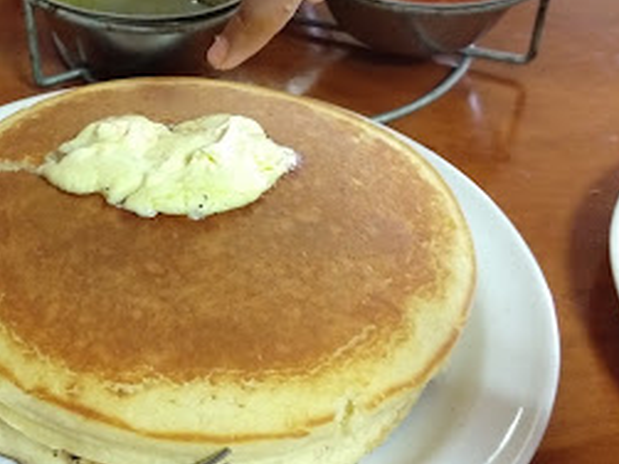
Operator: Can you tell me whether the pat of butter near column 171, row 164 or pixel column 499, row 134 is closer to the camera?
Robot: pat of butter near column 171, row 164
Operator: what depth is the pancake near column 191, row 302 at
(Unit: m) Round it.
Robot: 0.45
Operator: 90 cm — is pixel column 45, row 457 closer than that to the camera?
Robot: yes
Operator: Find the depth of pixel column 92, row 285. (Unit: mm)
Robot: 458
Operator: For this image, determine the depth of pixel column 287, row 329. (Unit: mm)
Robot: 446
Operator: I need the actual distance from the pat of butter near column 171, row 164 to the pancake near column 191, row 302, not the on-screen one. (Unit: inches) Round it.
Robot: 2
